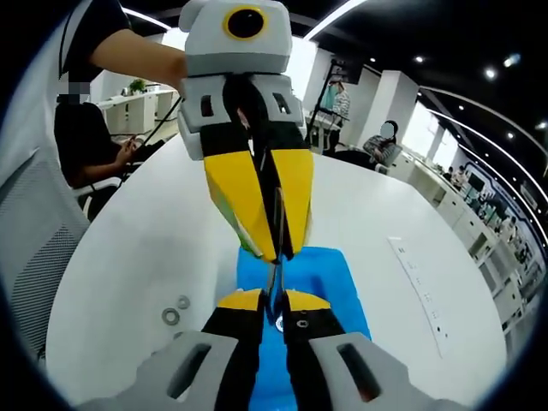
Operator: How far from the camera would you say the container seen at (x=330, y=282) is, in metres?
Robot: approx. 0.202 m
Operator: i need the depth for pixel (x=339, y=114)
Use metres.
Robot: approx. 1.539 m
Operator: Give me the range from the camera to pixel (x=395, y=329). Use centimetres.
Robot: approx. 17.2 cm
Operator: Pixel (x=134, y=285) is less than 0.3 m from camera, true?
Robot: yes
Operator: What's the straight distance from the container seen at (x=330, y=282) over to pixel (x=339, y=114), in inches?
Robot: approx. 70.2 in
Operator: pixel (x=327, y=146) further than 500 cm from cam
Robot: no
